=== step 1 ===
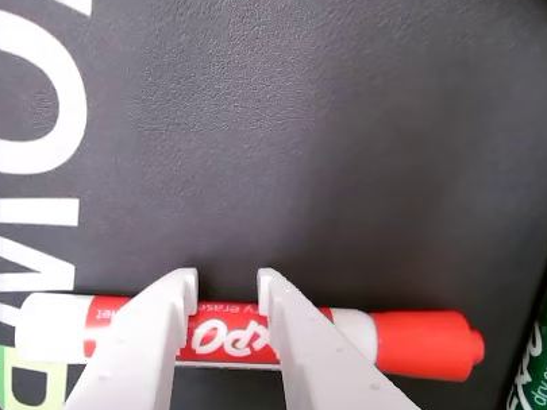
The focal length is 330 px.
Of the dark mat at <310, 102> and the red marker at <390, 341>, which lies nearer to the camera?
dark mat
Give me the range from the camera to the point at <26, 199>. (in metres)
0.086
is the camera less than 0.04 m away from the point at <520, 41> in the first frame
Nope
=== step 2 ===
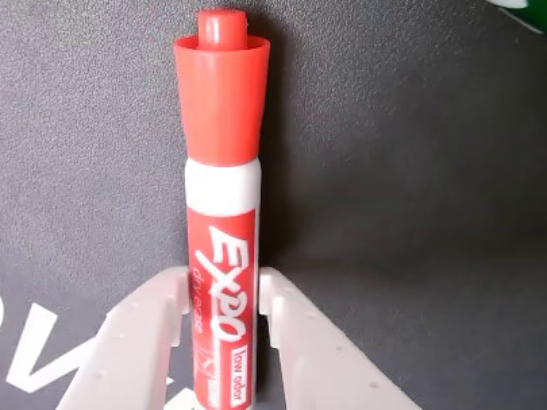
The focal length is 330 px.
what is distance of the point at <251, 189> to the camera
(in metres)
0.082
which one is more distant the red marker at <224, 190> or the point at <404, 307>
point at <404, 307>
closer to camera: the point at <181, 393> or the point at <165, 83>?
point at <165, 83>
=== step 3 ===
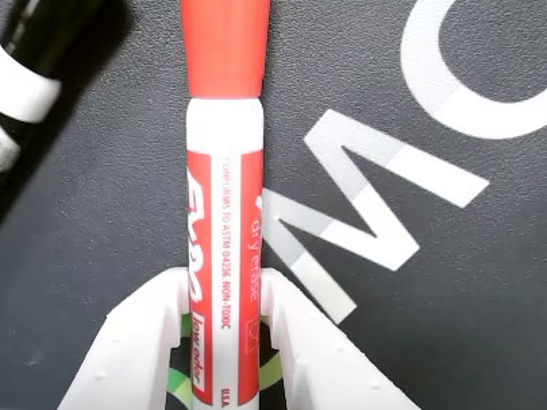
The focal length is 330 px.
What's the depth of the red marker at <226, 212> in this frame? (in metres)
0.086
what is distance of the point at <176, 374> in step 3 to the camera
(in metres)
0.120
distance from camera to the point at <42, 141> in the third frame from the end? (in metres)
0.080
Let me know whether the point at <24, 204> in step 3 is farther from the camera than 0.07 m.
Yep
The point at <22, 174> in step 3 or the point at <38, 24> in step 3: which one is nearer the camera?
point at <38, 24> in step 3
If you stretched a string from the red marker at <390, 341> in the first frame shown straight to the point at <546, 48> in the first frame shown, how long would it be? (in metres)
0.088
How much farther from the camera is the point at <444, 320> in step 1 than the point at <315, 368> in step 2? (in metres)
0.042
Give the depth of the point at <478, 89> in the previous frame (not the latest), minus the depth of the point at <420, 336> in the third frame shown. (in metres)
-0.026
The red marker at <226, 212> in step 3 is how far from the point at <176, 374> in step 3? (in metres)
0.073
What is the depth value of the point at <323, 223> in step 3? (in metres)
0.097
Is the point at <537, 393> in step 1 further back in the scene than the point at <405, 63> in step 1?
Yep
